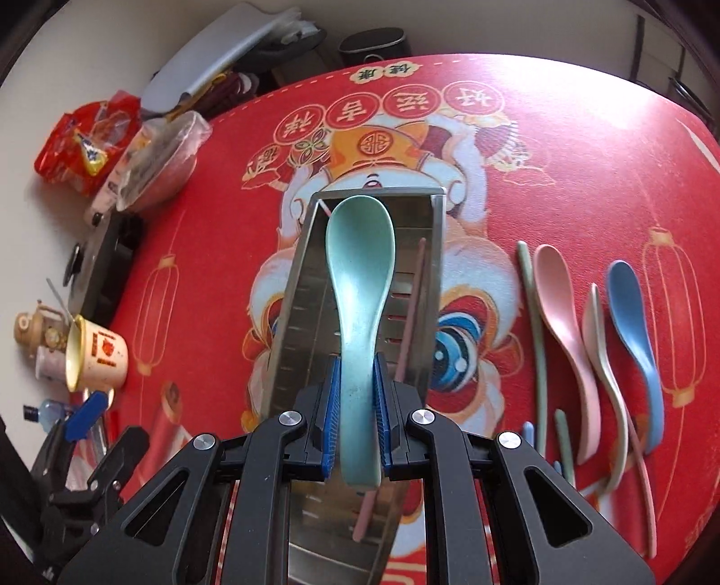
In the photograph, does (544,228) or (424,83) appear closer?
(544,228)

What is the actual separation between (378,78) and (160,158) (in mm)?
326

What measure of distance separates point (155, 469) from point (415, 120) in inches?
19.07

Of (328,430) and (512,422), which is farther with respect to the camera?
(512,422)

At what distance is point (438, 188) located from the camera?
0.534 feet

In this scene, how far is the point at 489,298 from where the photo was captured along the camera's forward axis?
171 millimetres

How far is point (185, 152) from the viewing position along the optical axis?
0.293 m

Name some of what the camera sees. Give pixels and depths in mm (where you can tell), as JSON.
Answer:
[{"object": "blue spoon", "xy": [635, 333]}, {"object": "green chopstick", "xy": [537, 337], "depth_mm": 149}, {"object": "pink spoon", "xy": [562, 324], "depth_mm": 137}, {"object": "tray", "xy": [296, 315], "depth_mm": 177}, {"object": "beige spoon", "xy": [603, 351]}]

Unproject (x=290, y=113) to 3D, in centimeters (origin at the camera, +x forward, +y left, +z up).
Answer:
(31.7, 9.0, 25.8)

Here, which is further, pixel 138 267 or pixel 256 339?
pixel 138 267

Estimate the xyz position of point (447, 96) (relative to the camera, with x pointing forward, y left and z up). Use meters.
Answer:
(0.241, -0.106, 0.231)

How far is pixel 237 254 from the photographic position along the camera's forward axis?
0.256 m

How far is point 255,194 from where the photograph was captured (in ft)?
0.911

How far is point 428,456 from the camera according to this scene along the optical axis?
0.211 feet

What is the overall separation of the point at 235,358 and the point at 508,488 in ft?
0.733

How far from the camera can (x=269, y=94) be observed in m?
0.367

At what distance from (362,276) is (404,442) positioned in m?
0.079

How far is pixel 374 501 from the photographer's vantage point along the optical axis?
15.0 centimetres
